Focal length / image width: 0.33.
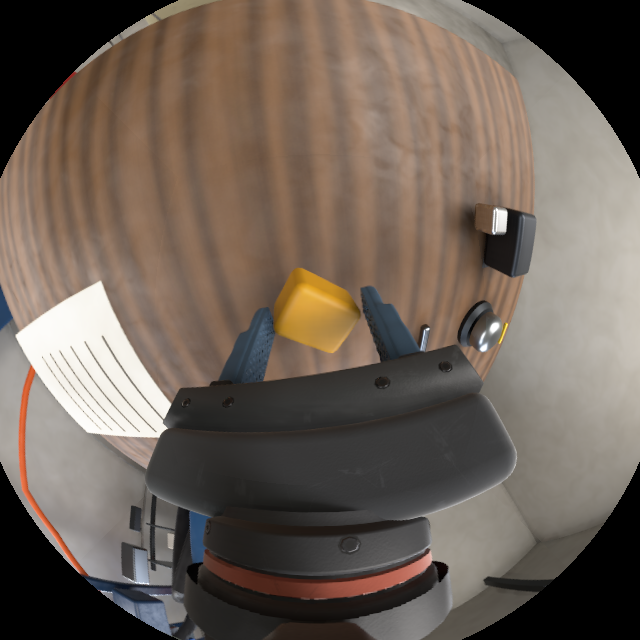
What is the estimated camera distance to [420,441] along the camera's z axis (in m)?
0.039

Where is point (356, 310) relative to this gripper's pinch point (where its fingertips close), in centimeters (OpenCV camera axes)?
(2.6, 0.2, -1.7)

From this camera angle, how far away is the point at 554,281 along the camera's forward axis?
1177mm

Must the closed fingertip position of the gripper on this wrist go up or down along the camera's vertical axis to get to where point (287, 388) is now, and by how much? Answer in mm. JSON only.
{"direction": "down", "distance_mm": 30}

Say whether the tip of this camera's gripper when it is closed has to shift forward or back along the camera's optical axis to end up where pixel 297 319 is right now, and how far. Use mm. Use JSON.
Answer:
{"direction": "back", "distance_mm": 24}

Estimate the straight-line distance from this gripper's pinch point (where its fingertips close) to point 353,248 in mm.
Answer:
77

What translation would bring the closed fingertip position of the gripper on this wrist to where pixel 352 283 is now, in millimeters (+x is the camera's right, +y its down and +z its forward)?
(35, -28, 55)

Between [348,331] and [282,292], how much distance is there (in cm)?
5.4

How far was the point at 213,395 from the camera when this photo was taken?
67 mm

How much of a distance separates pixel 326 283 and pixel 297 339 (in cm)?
4.4

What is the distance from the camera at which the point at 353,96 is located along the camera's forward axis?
0.109 meters

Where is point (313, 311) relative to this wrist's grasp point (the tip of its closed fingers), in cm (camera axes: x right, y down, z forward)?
(-0.1, 0.3, -2.5)

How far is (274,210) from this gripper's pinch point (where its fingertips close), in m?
0.089

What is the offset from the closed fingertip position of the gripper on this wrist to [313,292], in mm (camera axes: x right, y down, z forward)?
(-1, -8, -30)

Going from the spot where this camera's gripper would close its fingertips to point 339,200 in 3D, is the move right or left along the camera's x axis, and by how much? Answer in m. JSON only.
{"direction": "right", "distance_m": 0.020}

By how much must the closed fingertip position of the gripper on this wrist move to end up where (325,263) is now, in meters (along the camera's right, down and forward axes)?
(0.008, -0.044, 0.037)

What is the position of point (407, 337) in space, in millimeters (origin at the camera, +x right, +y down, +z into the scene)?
(39, 8, 89)

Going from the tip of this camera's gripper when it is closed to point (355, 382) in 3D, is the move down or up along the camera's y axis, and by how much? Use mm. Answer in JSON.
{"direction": "down", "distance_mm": 27}

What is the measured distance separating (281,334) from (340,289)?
0.055m

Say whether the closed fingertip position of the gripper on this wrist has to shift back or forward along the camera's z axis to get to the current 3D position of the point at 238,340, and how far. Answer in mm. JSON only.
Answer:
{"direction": "back", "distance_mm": 34}
